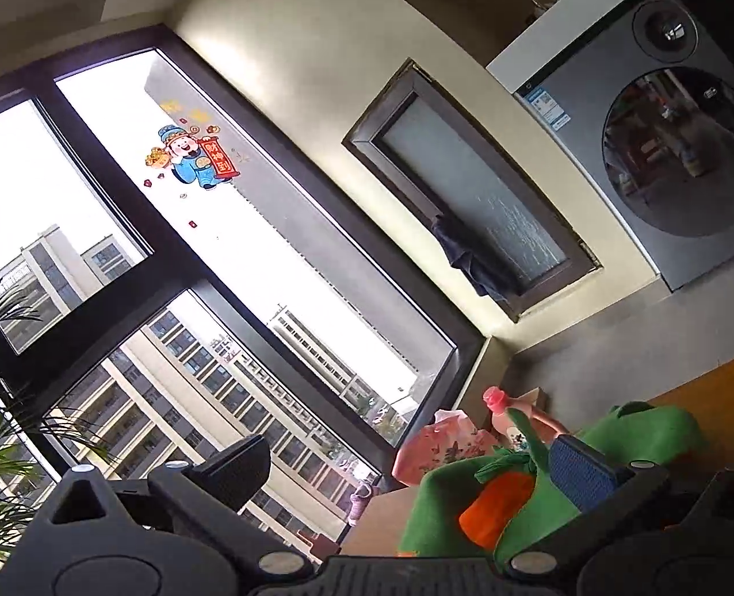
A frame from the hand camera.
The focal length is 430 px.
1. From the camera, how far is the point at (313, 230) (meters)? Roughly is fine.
around 1.87 meters
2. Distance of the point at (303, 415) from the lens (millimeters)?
around 1355 millimeters
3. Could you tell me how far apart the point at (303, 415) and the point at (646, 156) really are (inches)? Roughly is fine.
around 53 inches
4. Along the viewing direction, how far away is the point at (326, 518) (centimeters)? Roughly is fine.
around 122 centimeters
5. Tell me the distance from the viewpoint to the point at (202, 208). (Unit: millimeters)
around 1461 millimeters
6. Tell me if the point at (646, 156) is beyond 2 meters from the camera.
nope
